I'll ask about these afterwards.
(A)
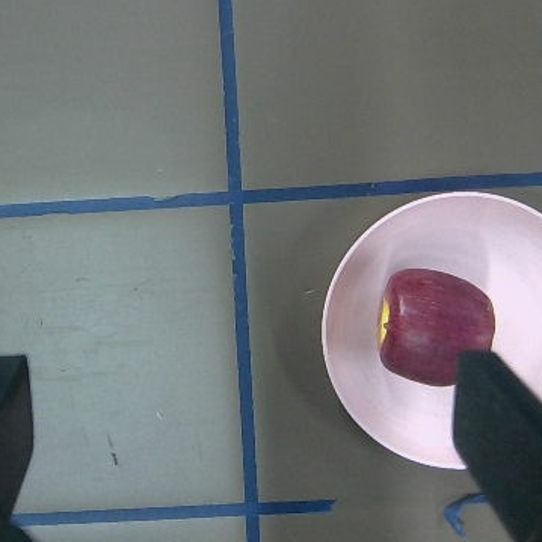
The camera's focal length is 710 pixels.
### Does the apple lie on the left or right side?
right

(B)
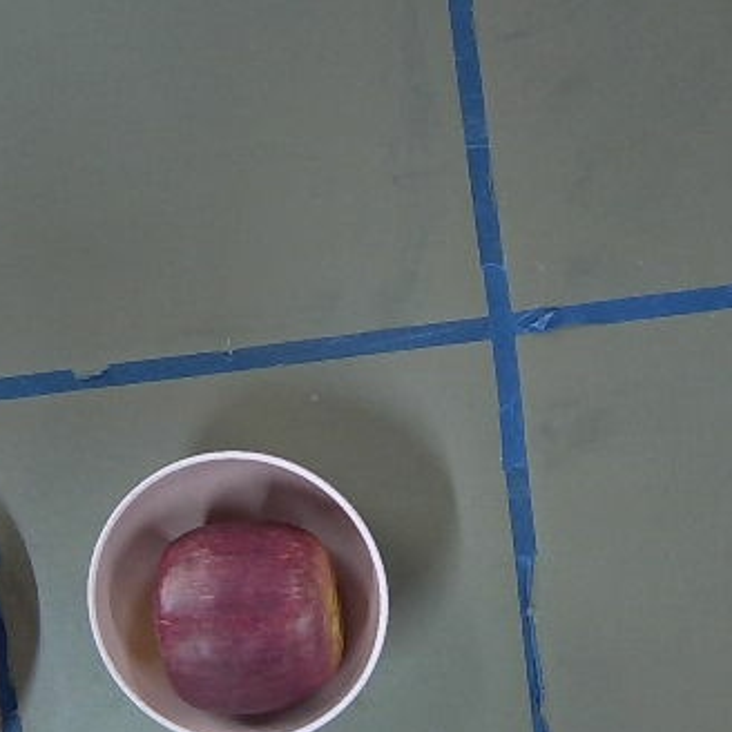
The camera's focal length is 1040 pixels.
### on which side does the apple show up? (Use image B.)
left

